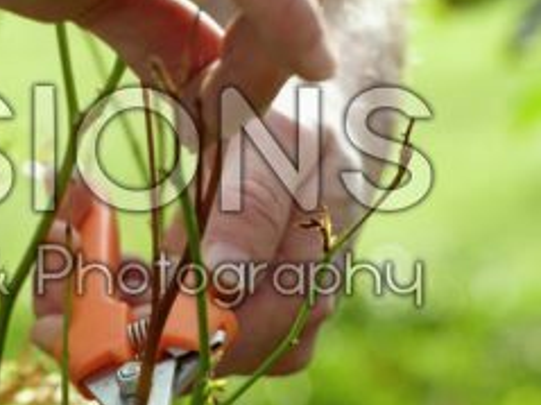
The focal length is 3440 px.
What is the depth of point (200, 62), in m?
1.277
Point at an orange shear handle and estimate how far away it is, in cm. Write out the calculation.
Pixel: (98, 299)
Edge pixels: (96, 374), (100, 202)
Size in pixels = sqrt((100 - 96)^2 + (374 - 202)^2) = 172 px
True size ≈ 7.0 cm
Depth = focal length * true size / size in pixels = 3440 * 7.0 / 172 = 140.0 cm
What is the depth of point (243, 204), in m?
1.398
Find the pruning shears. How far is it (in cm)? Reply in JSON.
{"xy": [123, 360], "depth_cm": 137.5}
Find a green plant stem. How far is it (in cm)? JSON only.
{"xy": [1, 356], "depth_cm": 134.5}
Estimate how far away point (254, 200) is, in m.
1.402
